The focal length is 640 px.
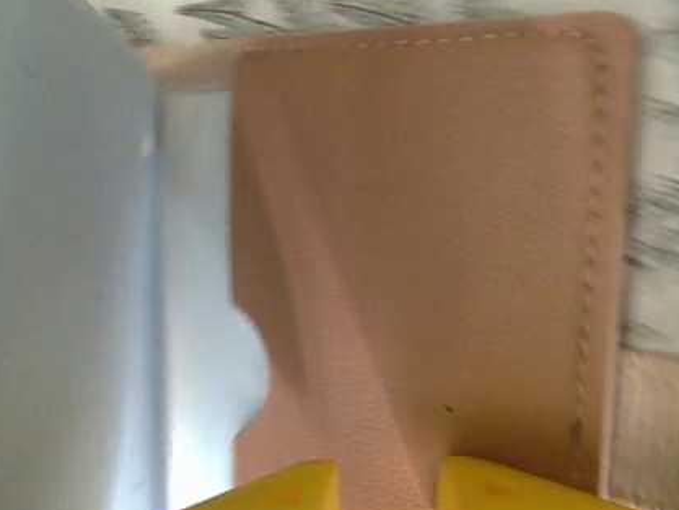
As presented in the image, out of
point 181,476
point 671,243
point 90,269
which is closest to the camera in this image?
point 671,243

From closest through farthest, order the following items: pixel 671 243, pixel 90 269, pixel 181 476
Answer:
pixel 671 243, pixel 90 269, pixel 181 476

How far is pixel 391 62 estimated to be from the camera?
0.300 feet

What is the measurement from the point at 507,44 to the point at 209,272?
6.4 cm

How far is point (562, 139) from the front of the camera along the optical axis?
3.11 inches

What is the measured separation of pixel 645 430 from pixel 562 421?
0.011m

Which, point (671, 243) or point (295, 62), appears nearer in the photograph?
point (671, 243)

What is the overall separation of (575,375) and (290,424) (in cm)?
4.9

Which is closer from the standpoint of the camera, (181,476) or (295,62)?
(295,62)

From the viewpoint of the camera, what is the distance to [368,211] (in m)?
0.095

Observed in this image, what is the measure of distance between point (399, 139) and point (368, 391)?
3.9 centimetres

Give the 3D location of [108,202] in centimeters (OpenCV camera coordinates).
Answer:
(-3.6, -0.8, 10.3)

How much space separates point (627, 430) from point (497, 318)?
0.022m

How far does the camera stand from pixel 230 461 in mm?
118

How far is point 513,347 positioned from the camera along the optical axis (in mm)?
86

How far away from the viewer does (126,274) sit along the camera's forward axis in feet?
0.357

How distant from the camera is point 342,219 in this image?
0.098m

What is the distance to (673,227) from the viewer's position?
0.073 meters

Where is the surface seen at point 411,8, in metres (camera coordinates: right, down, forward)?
(0.010, -0.035, 0.089)

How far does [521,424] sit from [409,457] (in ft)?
0.062

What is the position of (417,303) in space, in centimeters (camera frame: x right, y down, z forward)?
(1.2, 0.7, 9.3)

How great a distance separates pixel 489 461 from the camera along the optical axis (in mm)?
85
